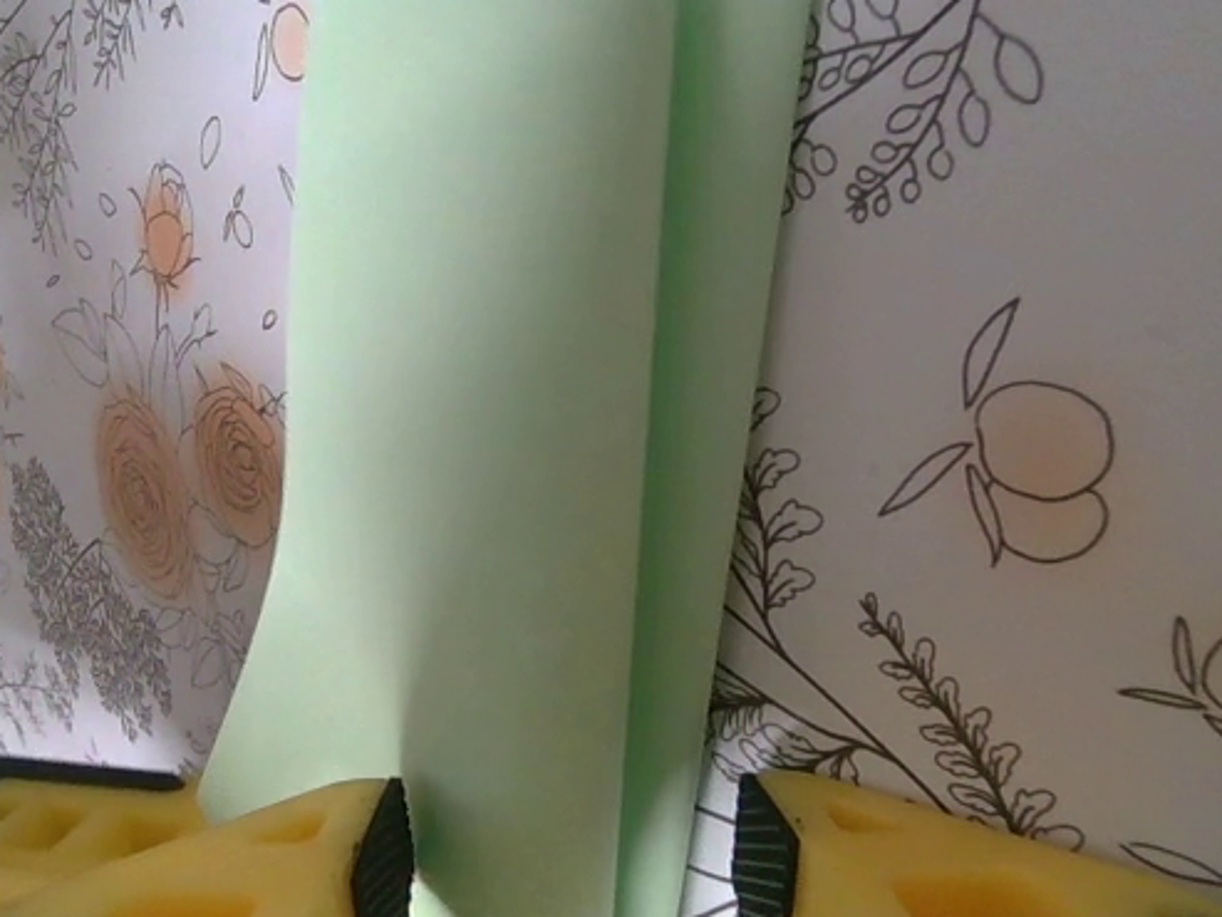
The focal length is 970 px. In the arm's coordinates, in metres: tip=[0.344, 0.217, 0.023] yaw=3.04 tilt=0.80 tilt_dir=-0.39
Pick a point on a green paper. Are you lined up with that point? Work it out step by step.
Green paper: at (444, 638)
Going straight down, the gripper lands at: (577, 819)
Gap right in the image ≈ -0.005 m
Gap up in the image ≈ 0.021 m
Image right, in the arm's axes = (cos(yaw), sin(yaw)) = (cos(3.04), sin(3.04)) = (-0.995, 0.101)
Image up, in the arm's axes = (-sin(yaw), cos(yaw)) = (-0.101, -0.995)
Move = gap right × image right + gap up × image up = -0.005 × (-0.995, 0.101) + 0.021 × (-0.101, -0.995) = (0.003, -0.021) m
Goal = tip + move = (0.344, 0.217) + (0.003, -0.021) = (0.347, 0.196) m
Distance to move = √(0.003² + (-0.021)²) = 0.021 m
Lined up (within 0.02 m)? 0.021 ≥ 0.02, so no
